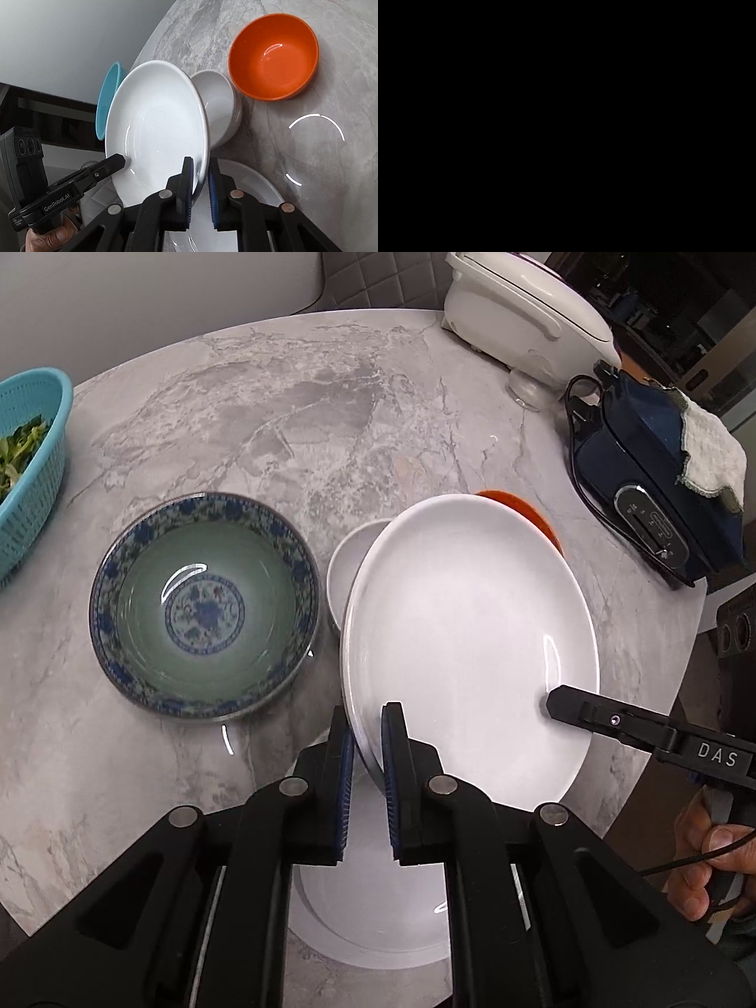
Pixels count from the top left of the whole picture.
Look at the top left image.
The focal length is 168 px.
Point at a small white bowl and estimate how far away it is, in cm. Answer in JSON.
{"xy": [220, 107], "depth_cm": 25.7}
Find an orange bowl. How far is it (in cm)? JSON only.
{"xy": [273, 58], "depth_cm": 20.2}
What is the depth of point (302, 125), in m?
0.17
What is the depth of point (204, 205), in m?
0.24
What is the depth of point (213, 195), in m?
0.08
